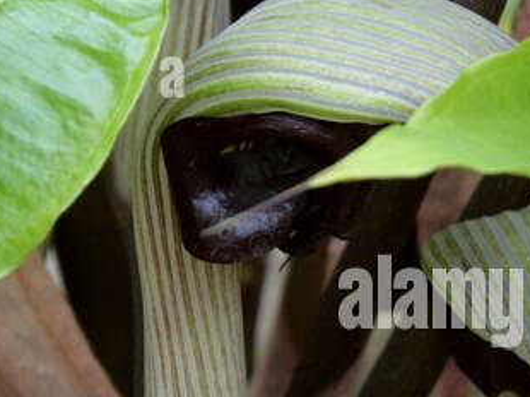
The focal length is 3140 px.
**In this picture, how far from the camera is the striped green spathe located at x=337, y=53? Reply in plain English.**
Close to 559 mm.

